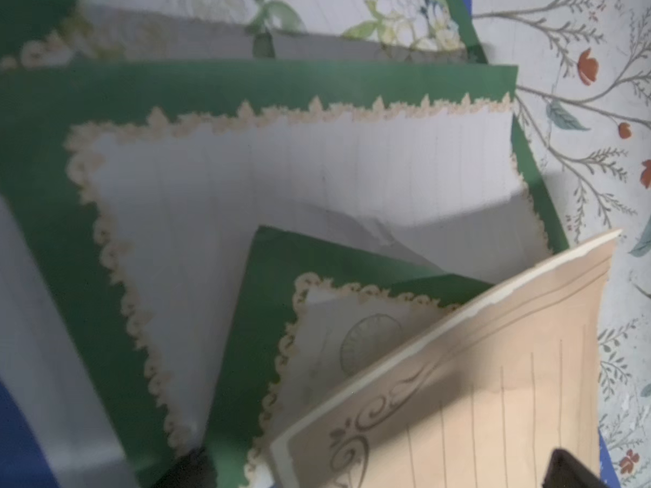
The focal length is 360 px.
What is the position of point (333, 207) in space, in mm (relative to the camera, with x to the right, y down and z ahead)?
(3, -9, 99)

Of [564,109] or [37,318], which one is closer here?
[37,318]

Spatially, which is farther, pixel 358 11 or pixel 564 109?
pixel 564 109

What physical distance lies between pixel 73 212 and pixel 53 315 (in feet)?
0.091

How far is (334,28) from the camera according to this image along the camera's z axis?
0.303 feet

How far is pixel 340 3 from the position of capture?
0.092 m

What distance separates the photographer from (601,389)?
0.490 ft

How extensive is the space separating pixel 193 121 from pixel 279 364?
0.058 meters

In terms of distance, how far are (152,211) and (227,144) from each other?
2.1cm

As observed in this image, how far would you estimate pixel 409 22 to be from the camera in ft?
0.323

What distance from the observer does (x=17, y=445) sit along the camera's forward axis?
0.096 m

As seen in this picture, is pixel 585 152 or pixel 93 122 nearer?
pixel 93 122

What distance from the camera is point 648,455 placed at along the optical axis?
0.543 ft

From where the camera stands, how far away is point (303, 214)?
0.318 feet

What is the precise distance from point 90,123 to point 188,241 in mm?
27

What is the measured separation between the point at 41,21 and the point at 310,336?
8.2 cm

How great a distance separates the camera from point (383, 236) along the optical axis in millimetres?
107

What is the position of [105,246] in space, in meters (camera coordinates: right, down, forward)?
(-0.044, 0.001, 0.082)

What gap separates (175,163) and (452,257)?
0.277 feet

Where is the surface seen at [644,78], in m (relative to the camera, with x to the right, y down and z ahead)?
(0.132, -0.064, 0.135)

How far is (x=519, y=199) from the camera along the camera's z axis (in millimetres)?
122
